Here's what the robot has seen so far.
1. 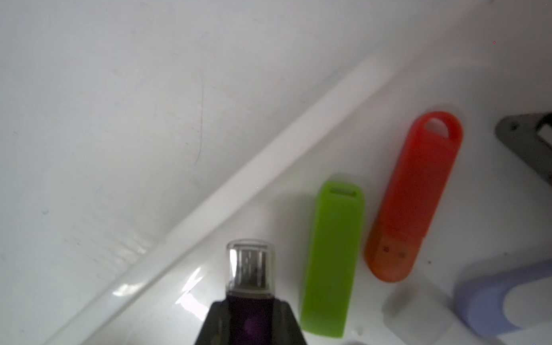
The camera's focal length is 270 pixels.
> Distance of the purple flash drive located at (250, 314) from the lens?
Approximately 0.086 m
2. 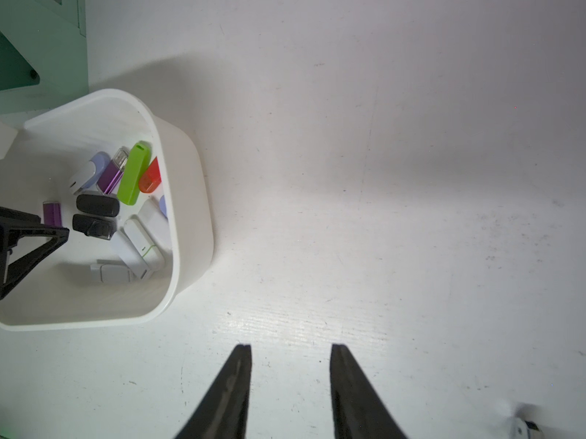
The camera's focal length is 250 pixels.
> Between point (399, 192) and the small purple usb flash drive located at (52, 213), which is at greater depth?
The small purple usb flash drive located at (52, 213)
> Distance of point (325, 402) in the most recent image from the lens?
Approximately 0.216 m
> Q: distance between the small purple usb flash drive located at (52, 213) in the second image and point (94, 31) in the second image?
Approximately 0.187 m
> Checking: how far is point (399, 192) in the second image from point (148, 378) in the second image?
Approximately 0.306 m
